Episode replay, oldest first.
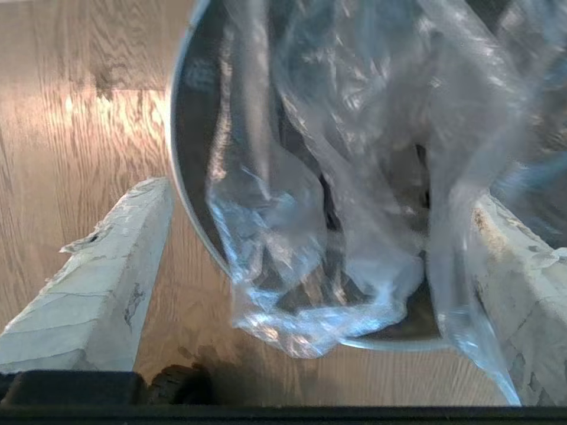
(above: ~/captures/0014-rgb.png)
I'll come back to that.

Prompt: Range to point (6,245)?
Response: ~32.4 inches.

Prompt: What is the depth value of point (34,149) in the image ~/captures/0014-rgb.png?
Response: ~28.2 inches.

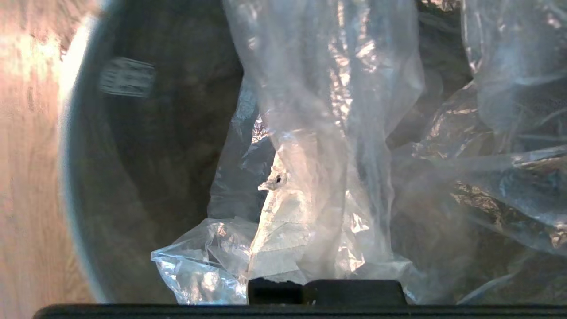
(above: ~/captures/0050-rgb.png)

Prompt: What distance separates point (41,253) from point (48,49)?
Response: ~16.2 inches.

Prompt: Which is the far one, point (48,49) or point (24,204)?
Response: Point (24,204).

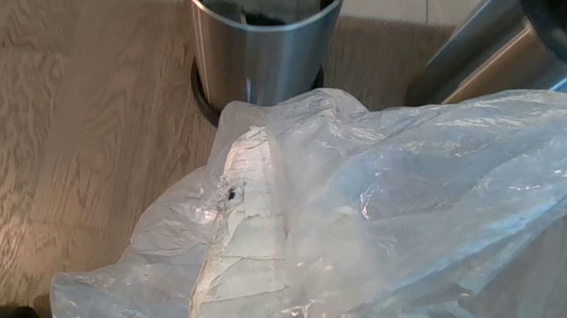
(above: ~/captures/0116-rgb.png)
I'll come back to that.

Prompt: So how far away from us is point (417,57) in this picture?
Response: ~32.4 inches.

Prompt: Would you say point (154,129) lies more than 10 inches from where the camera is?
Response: Yes.

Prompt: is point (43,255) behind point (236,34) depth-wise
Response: Yes.

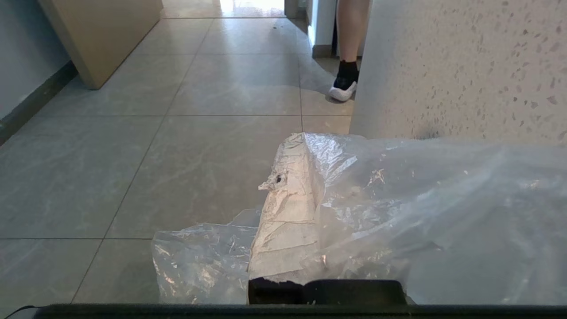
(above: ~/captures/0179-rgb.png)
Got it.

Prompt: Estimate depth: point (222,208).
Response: ~37.2 inches.

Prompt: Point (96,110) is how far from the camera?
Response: ~52.6 inches.

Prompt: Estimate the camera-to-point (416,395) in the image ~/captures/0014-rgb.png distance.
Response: ~21.1 inches.

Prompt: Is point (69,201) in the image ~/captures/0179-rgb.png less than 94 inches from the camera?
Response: Yes.

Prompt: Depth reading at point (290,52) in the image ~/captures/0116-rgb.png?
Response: ~20.1 inches.

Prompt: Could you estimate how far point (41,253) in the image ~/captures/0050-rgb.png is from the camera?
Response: ~23.3 inches.

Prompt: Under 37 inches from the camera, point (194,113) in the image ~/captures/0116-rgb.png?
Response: Yes.

